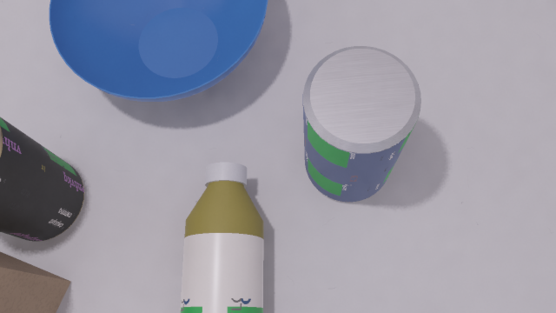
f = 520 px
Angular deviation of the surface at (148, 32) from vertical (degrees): 90
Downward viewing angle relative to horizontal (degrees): 71
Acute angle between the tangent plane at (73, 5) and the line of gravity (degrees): 30
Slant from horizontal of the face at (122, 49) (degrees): 42
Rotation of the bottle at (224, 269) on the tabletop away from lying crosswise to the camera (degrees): 90
